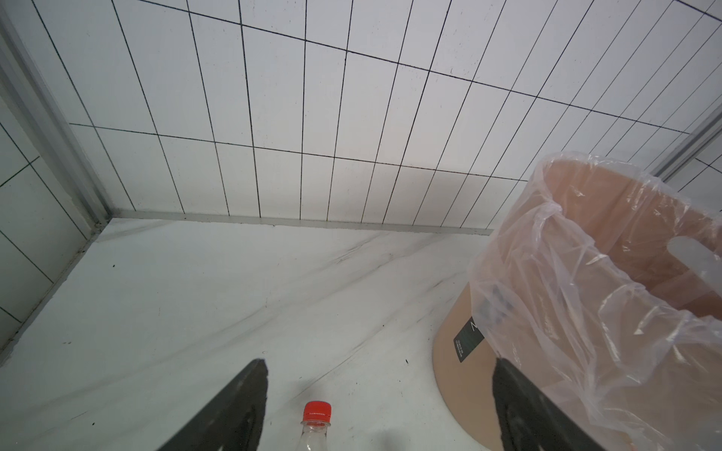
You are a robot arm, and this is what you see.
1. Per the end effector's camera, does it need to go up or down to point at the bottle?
Move down in the image.
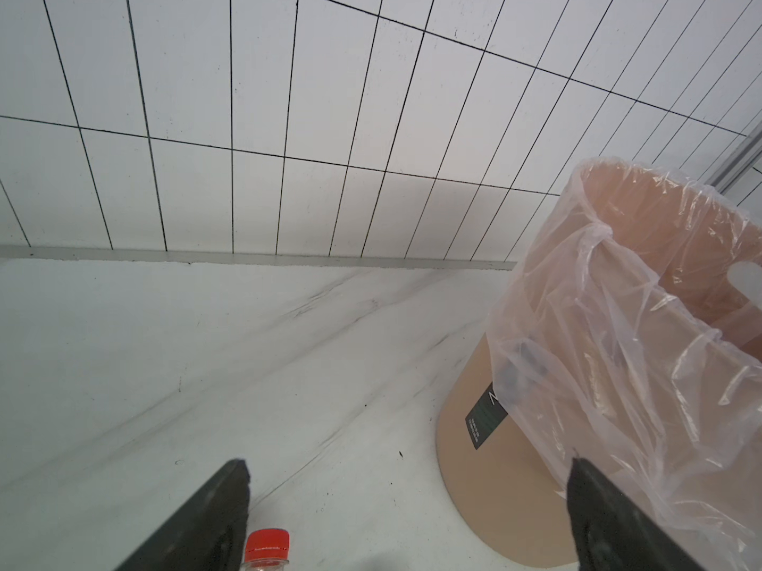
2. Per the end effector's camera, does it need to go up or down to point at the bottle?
Move down in the image.
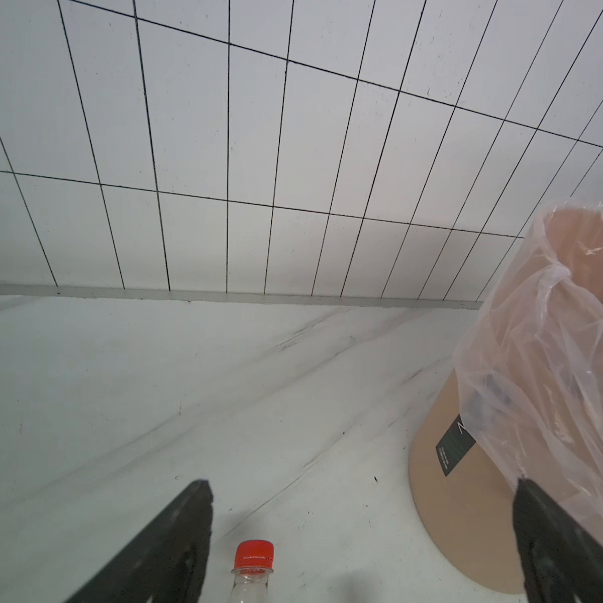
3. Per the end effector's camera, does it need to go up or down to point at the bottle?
Move down in the image.
